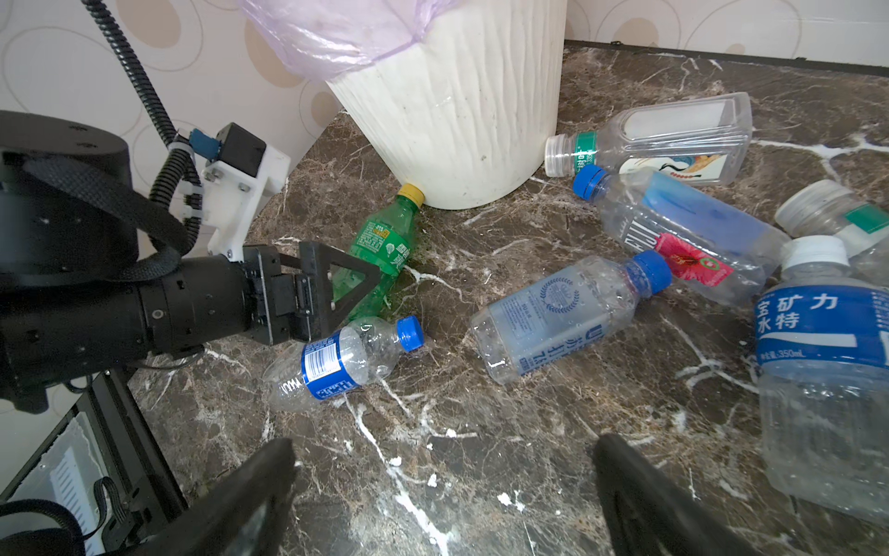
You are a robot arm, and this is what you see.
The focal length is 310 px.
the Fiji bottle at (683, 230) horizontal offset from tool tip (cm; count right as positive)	18.8
